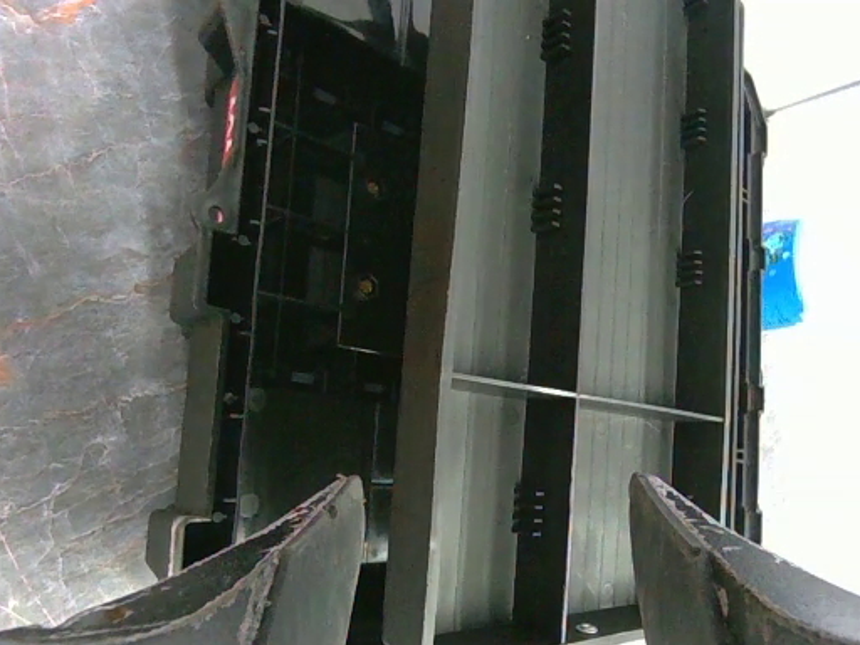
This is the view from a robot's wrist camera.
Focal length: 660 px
What's the lateral misalignment of the red-white label at (234, 91) relative to the jaws? I need it in meters. -> 0.097 left
How far must I push the gripper forward so the fingertips line up with the red-white label at (234, 91)? I need it in meters. -> 0.163
